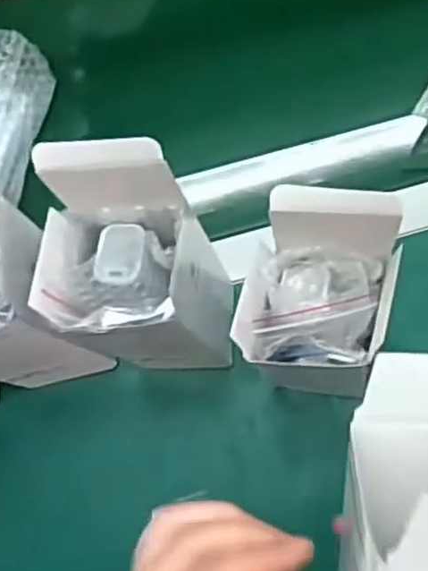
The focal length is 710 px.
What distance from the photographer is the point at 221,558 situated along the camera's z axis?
26.0cm

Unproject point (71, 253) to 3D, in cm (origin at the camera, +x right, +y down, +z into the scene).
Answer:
(-8.3, -2.0, 44.3)

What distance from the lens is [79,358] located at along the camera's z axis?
57.4 cm

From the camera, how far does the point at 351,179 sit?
639 millimetres

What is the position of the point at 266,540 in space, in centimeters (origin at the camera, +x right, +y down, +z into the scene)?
(2.0, 9.2, 26.1)

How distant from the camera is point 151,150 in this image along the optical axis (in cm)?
37.7

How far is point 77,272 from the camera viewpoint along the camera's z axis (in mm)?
434

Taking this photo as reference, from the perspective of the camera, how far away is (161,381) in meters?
0.60

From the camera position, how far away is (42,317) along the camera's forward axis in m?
0.42

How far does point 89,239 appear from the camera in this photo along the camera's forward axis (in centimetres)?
45.8

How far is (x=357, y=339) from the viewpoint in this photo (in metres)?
0.43
